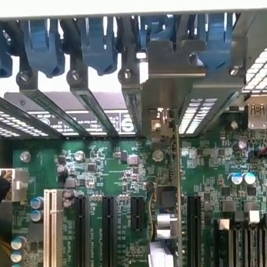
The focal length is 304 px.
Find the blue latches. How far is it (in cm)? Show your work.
Pixel: (43, 44)
Edge pixels: (25, 51), (60, 45)
Apparent size = sqrt((60 - 25)^2 + (51 - 45)^2) = 36 px
True size: about 1.2 cm
Depth = focal length * true size / apparent size = 304 * 1.2 / 36 = 10.1 cm
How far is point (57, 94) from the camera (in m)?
0.130
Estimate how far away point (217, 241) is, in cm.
21.8
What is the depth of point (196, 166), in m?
0.224
